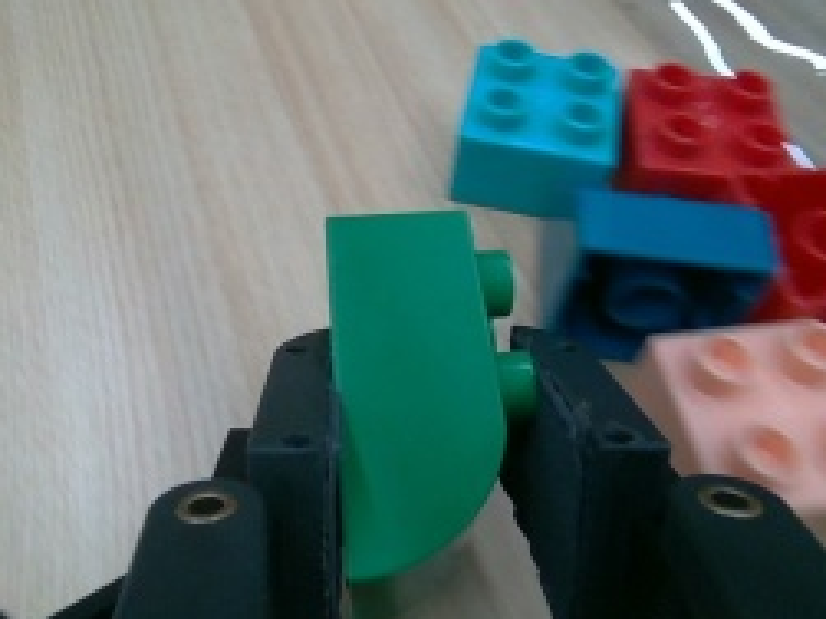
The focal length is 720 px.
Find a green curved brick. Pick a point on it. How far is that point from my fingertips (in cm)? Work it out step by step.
Where the fingertips would meet: at (424, 391), depth: about 11.2 cm
Green curved brick: at (429, 386), depth: about 8.7 cm
Ahead = object depth - fingertip depth = 8.7 - 11.2 = -2.5 cm
Right of the fingertips: about -0.1 cm
Down from the fingertips: about -0.2 cm
Total distance = sqrt(ahead^2 + right^2 + down^2) = sqrt((-2.5)^2 + (-0.1)^2 + (-0.2)^2) = 2.5 cm
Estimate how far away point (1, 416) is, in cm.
13.1
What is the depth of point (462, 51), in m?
0.188
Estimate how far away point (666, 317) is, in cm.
12.8
